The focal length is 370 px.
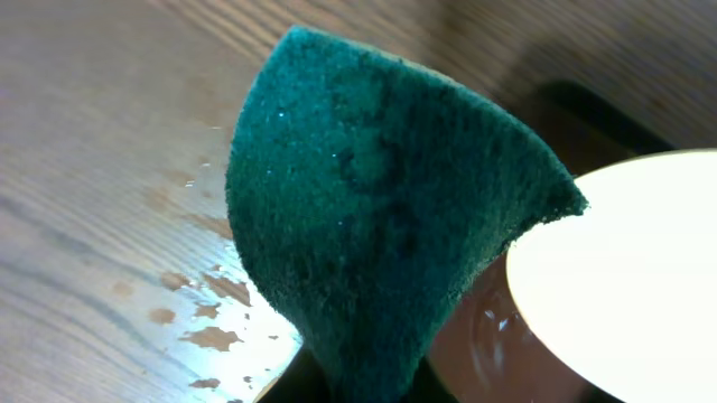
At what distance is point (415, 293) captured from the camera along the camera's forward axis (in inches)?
2.55

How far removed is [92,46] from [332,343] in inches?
11.94

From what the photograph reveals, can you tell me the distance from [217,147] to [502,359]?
0.27 metres

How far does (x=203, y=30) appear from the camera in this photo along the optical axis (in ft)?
0.84

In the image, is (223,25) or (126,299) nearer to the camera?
(223,25)

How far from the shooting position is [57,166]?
27.6 cm

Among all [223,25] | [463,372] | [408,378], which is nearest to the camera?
[408,378]

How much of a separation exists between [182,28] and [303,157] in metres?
0.25

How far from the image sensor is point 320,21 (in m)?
0.25

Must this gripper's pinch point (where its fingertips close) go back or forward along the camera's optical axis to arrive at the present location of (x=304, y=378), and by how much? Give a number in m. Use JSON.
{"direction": "back", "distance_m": 0.033}

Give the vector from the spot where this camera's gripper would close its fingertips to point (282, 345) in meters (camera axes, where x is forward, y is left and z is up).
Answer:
(0.201, 0.063, -0.083)

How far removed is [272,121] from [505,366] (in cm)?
29.4

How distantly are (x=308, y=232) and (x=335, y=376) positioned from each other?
0.089 feet

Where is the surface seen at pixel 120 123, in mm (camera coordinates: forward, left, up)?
(269, 180, 59)

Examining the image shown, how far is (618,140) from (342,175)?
271mm

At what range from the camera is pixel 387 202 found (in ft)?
0.21

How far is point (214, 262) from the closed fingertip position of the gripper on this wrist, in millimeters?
223

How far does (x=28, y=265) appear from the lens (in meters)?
0.29

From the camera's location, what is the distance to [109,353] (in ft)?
1.00

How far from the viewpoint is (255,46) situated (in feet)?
0.84

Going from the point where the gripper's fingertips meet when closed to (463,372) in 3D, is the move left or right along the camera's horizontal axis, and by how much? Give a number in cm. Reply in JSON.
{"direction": "right", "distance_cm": 8.2}

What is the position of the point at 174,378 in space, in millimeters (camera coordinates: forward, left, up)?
(307, 160, -151)

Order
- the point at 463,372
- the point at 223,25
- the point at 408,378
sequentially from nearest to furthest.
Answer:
1. the point at 408,378
2. the point at 223,25
3. the point at 463,372

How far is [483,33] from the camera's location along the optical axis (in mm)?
249

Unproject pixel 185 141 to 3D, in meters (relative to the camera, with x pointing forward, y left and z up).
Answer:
(0.270, 0.131, 0.045)

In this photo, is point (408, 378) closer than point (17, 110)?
Yes
